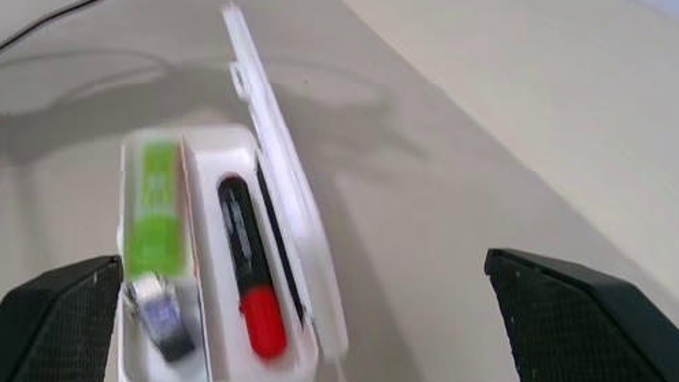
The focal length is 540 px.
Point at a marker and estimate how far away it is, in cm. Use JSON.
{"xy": [259, 304], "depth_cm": 25.2}
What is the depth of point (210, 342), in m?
0.249
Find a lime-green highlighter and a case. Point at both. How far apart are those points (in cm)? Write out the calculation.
Lime-green highlighter: at (152, 247), depth ≈ 28.1 cm
Case: at (222, 379), depth ≈ 23.5 cm
Difference across the image ≈ 6.9 cm
Depth difference = 28.1 - 23.5 = 4.6 cm
Total distance = √(difference across the image² + depth difference²) = √(6.9² + 4.6²) = 8.3 cm
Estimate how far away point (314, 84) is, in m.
0.459
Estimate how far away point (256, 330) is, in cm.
24.3
